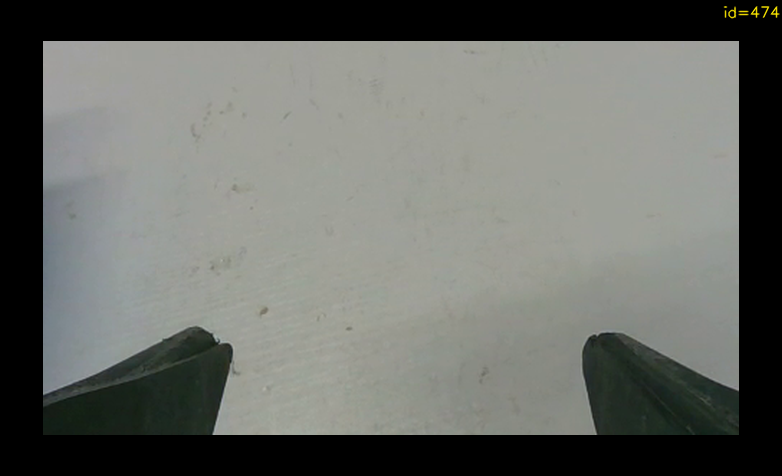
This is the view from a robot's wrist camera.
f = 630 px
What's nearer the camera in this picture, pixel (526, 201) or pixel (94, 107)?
Pixel (526, 201)
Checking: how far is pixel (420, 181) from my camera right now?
30.9 centimeters
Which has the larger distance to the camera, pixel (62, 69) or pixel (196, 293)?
Pixel (62, 69)
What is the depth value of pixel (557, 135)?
30.7 centimeters
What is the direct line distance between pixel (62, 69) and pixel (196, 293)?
20.1 centimeters
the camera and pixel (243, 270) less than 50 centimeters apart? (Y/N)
Y
